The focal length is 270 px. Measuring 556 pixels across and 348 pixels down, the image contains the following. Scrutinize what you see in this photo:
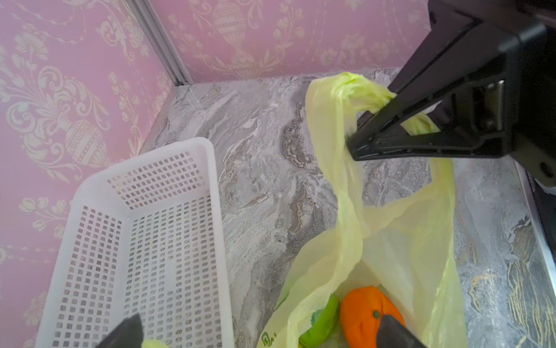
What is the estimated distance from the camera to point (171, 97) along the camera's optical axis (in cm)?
72.3

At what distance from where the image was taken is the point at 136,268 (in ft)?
1.561

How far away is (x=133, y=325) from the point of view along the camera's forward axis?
8.5cm

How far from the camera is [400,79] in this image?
0.501 ft

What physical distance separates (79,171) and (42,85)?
0.510 ft

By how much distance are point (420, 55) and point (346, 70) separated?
585 mm

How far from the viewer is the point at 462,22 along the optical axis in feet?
0.454

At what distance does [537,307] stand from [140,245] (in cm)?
58.5

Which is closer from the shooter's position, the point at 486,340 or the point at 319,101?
the point at 319,101

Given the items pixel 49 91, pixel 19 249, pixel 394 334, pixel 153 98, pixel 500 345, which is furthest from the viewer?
pixel 153 98

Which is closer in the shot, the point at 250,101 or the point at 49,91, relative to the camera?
the point at 49,91

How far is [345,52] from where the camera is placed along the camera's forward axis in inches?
26.08

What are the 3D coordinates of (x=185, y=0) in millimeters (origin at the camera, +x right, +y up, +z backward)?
(-216, 375, -620)

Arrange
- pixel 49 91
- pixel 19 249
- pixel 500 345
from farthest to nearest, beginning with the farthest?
1. pixel 49 91
2. pixel 19 249
3. pixel 500 345

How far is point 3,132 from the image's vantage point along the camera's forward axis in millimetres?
392

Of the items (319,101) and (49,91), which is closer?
(319,101)

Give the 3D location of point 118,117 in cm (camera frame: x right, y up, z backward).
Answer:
(-36.4, 12.0, -59.8)

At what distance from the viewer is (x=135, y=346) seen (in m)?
0.085

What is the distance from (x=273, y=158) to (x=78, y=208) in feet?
1.168

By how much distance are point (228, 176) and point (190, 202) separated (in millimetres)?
89

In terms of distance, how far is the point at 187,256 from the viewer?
1.527 ft

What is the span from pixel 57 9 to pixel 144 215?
38.0 cm

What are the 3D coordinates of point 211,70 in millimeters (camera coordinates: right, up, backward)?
(-189, 273, -765)
